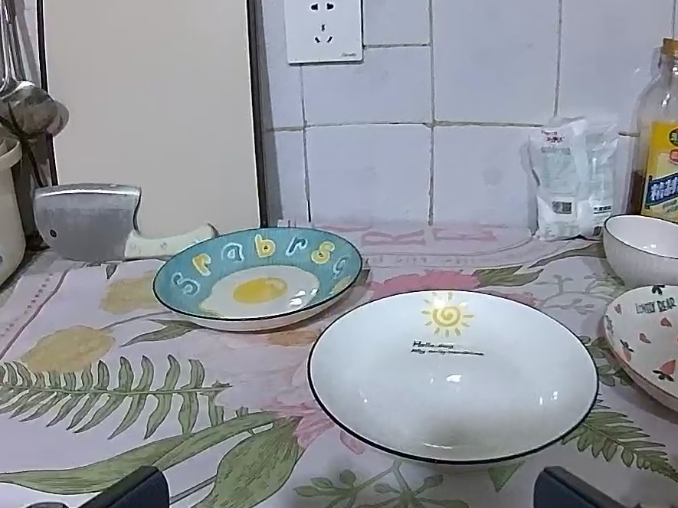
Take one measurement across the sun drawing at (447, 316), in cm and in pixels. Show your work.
Actual size ~ 3.9 cm
Opposite edges: (431, 296), (461, 332)
Size in pixels = sqrt((461 - 431)**2 + (332 - 296)**2) = 47 px
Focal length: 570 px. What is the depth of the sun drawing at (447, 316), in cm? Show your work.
Distance = focal length * actual size / size in pixels = 570 * 3.9 / 47 = 47.3 cm
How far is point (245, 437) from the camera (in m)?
0.39
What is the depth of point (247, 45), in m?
0.57
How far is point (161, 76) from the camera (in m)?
0.59
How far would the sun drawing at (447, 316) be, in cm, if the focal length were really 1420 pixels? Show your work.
Distance = focal length * actual size / size in pixels = 1420 * 3.9 / 47 = 117.8 cm
